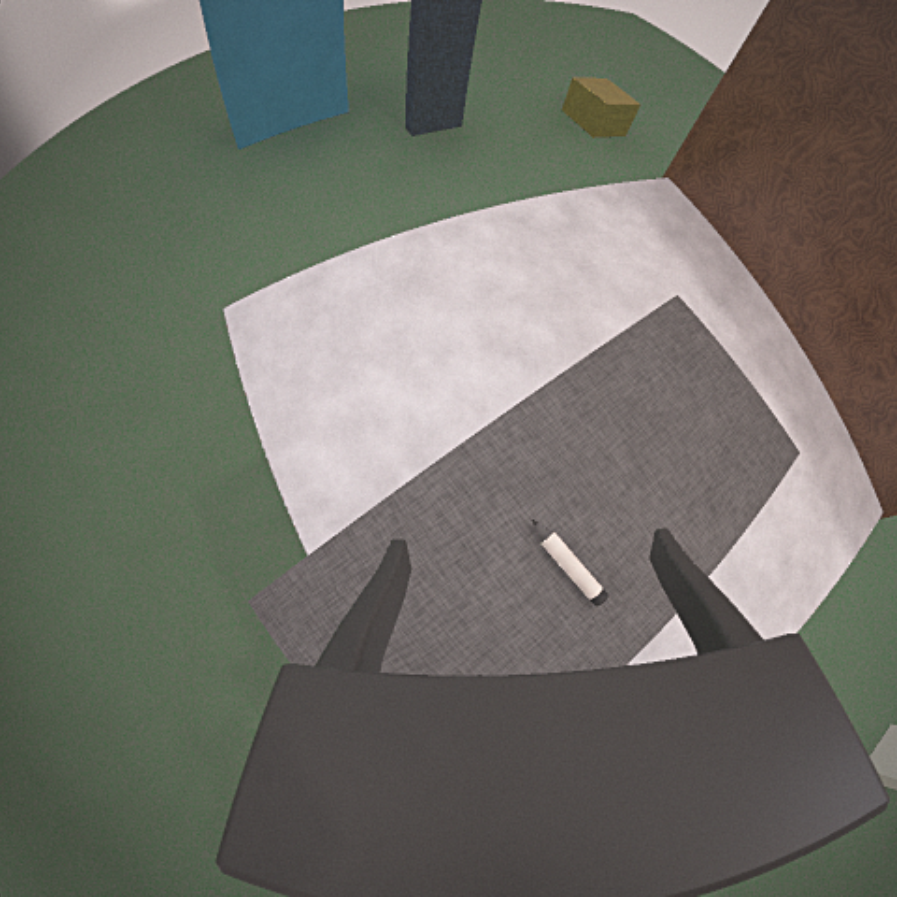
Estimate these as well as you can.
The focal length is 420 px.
[request] To center the gripper's aim on the marker at (570, 565), which vertical direction in the camera picture?
A: up B: down
[reply] B
[request] How much more forward travel do the fingers need to be level with the marker at (570, 565)?
A: 0.34 m B: 0.06 m C: 0.11 m D: 0.19 m
[reply] D
[request] Along the approach axis, how far is pixel (447, 307) ahead of the jaws?
A: 0.39 m B: 0.24 m
[reply] A
[request] How far left/right must the TCP travel to sit in line with the marker at (570, 565)?
A: left by 0.06 m B: right by 0.06 m
[reply] B
[request] Please say distance from gripper finger tip until pixel (529, 625).
A: 0.28 m B: 0.44 m
[reply] A
[request] How far to the left or right of where the gripper is pointing is pixel (447, 307)?
A: right by 0.07 m B: left by 0.07 m
[reply] B
